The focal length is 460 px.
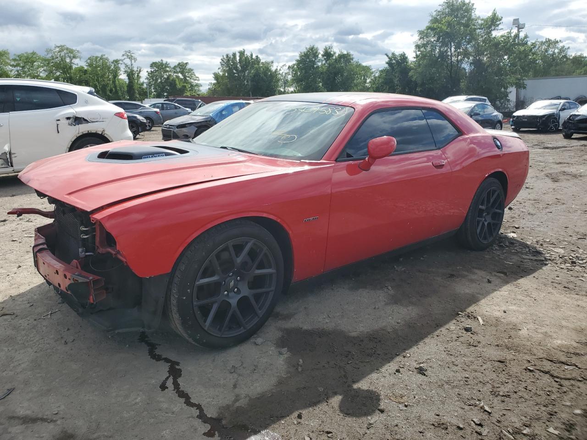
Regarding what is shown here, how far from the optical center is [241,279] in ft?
9.13

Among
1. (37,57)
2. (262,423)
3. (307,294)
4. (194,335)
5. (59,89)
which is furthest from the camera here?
(37,57)

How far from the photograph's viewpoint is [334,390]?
97.0 inches

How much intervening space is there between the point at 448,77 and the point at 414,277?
47.1m

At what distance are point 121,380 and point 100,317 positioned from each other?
14.3 inches

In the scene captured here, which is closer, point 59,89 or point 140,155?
point 140,155

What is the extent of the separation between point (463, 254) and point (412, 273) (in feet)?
2.77

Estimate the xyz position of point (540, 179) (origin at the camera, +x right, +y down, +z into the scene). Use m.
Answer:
(4.58, -0.74, 8.60)

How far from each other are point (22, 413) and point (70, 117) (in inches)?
241

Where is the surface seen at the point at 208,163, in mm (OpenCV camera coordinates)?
(-538, -360, 2955)

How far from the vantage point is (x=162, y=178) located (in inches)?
103

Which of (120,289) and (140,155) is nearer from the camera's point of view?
(120,289)

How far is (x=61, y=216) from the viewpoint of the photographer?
2992mm

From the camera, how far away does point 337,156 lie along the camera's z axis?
3.16 m

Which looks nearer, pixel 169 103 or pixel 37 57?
pixel 169 103

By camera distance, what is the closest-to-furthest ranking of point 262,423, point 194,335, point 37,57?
point 262,423 → point 194,335 → point 37,57

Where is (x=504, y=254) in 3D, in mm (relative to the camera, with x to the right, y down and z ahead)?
(2133, 345, 4691)

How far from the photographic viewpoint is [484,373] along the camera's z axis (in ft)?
8.67

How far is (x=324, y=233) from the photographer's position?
3.09 metres

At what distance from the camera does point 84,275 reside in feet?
7.93

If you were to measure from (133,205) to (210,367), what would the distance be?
1.03 metres

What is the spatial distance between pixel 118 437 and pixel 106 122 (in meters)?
6.55

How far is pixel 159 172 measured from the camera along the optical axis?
2707 mm
